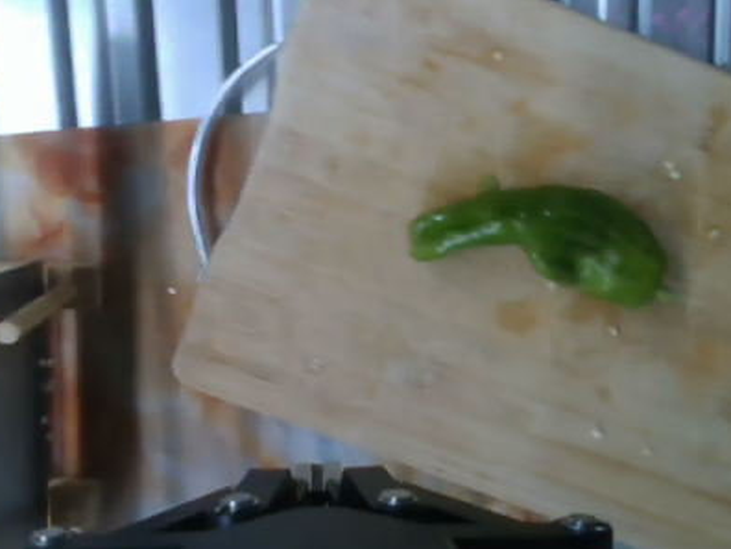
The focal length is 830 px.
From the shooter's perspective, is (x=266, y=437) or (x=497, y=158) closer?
(x=497, y=158)

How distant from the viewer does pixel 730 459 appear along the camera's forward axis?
44.3 cm

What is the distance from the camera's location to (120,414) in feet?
1.404

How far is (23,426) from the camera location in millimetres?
392

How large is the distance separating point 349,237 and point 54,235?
0.147 metres

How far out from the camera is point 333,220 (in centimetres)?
40.2

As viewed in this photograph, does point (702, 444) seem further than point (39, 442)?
Yes

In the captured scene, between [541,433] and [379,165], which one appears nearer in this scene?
[379,165]

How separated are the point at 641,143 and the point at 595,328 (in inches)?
3.66

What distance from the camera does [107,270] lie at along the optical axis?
414 millimetres

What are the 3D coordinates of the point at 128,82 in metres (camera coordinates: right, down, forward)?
(-0.116, -0.094, 0.401)

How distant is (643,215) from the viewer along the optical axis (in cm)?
41.3

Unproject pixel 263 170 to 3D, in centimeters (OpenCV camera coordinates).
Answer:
(-4.9, -5.0, 39.6)

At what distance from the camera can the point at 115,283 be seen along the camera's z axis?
16.36 inches

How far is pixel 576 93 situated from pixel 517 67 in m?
0.031

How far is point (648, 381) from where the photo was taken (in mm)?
430

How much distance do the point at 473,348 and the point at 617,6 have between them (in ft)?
0.598

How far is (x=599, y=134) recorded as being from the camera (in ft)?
1.325

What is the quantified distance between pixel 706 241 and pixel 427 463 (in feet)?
0.579

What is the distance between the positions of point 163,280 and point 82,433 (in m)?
0.091

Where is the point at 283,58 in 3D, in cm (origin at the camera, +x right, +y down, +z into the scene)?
(-3.9, -10.1, 38.7)
